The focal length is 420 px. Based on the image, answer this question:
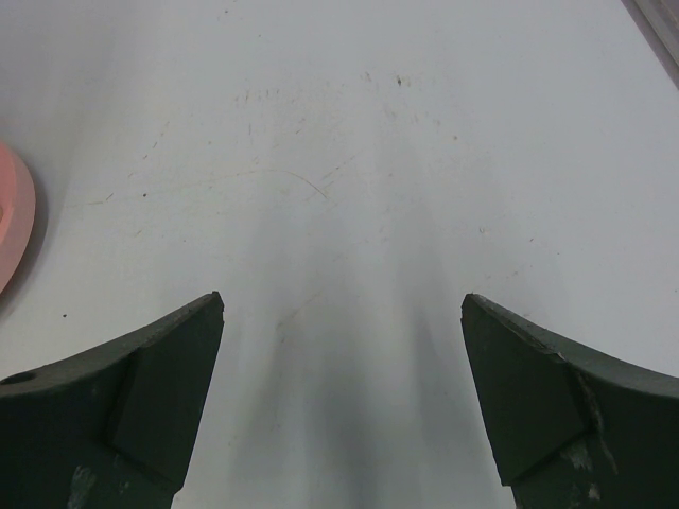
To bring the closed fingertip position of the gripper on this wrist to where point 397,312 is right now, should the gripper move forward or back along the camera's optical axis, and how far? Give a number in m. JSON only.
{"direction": "forward", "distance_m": 0.063}

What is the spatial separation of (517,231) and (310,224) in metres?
0.115

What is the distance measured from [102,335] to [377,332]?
14.6 centimetres

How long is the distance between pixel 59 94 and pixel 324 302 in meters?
0.267

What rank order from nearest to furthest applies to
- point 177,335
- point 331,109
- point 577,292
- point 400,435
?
1. point 177,335
2. point 400,435
3. point 577,292
4. point 331,109

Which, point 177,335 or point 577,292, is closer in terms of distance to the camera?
point 177,335

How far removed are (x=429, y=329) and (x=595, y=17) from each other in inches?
10.75

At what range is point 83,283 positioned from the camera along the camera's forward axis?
23.4 cm

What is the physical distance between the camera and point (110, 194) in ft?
0.860

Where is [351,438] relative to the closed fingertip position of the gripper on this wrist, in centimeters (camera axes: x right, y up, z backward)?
(0.5, -6.5, -3.8)

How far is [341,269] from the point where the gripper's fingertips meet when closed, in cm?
7.7

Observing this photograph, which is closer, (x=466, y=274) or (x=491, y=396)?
(x=491, y=396)

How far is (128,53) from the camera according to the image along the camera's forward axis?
32.4 cm

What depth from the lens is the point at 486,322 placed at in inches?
4.88

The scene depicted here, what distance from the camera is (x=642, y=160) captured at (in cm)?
24.2

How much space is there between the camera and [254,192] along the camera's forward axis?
25.3 centimetres

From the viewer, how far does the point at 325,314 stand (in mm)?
215

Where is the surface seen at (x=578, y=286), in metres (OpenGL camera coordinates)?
(0.120, -0.015, -0.211)

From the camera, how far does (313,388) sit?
199 millimetres

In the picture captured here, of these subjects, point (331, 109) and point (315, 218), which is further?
point (331, 109)

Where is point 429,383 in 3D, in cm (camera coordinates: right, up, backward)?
(4.0, -5.9, -19.5)

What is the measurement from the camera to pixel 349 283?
0.222 m

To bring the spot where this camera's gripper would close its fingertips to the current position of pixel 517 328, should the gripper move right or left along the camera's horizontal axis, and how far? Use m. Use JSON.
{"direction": "right", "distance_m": 0.046}

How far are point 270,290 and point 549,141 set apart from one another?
19.1 centimetres

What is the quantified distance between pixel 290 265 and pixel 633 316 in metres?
0.176

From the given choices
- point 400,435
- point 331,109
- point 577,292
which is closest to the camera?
point 400,435

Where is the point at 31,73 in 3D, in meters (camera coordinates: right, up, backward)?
(-0.246, 0.145, -0.322)
